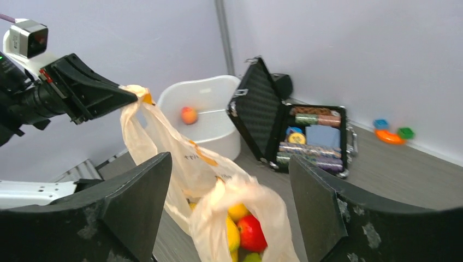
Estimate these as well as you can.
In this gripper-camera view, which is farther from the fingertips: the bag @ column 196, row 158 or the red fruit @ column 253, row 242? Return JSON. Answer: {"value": "red fruit"}
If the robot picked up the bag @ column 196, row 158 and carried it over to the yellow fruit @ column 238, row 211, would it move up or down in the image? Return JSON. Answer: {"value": "down"}
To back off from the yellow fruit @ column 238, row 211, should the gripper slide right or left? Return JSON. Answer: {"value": "left"}
